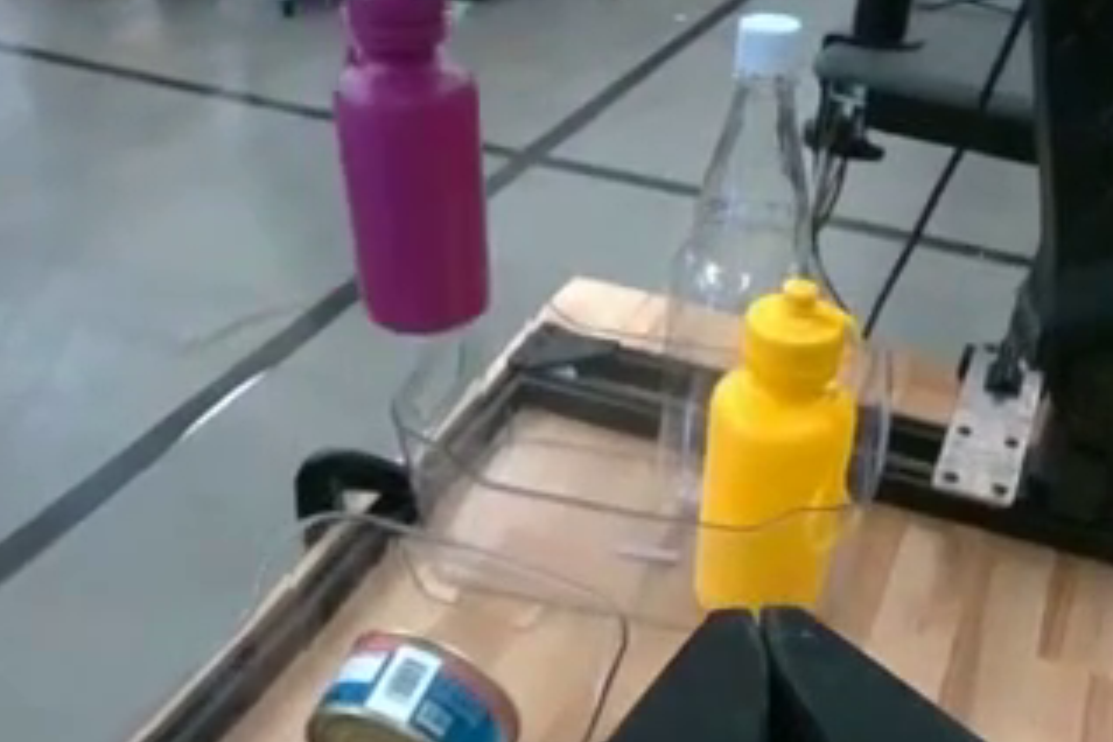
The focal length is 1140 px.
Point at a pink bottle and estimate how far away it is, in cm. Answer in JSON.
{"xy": [411, 131], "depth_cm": 54.4}
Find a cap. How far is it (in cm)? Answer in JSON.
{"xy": [799, 323], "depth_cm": 52.1}
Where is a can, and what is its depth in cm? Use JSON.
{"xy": [411, 726], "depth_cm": 45.5}
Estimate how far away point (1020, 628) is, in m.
0.629
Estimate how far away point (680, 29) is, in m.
4.267
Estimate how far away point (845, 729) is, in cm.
7.9
